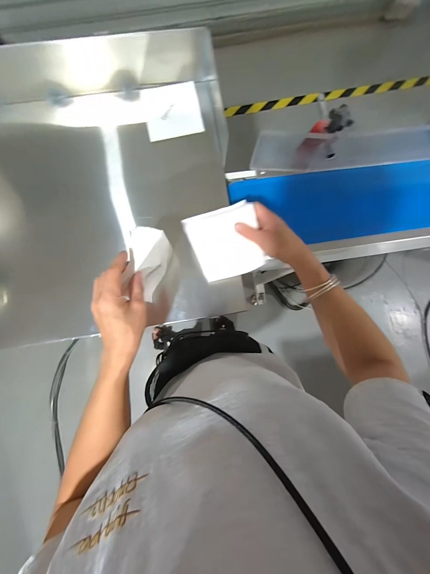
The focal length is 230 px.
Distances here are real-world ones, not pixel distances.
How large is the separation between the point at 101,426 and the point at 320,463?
0.888 feet

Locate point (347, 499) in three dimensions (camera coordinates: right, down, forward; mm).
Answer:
(84, 135, 149)

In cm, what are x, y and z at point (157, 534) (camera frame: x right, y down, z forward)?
(-3.9, 17.0, 16.1)

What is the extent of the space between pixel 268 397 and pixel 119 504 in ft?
0.490

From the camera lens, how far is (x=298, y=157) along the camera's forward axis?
508 millimetres

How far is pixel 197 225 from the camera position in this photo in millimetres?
398

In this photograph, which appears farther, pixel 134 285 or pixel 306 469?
pixel 134 285

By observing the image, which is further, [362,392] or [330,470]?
[362,392]

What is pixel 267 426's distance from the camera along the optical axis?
202 millimetres

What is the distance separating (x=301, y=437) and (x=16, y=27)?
89.58 inches

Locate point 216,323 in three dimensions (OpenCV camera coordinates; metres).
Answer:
(0.009, 0.206, 1.327)

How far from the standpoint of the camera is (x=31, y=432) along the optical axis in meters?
1.435

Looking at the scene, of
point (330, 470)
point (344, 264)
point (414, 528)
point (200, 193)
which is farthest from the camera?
point (344, 264)

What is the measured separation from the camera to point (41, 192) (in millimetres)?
613

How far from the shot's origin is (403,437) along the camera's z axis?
19.1 cm

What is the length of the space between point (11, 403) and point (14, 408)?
0.118ft

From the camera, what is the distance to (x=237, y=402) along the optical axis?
0.768 ft

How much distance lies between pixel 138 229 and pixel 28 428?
5.762ft

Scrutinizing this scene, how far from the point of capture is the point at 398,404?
0.760ft

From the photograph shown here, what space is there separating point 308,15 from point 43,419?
3243mm

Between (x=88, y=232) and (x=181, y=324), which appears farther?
(x=181, y=324)

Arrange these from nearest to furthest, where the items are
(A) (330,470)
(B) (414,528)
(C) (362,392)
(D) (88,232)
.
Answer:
(B) (414,528) → (A) (330,470) → (C) (362,392) → (D) (88,232)

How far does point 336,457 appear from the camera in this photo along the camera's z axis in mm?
170
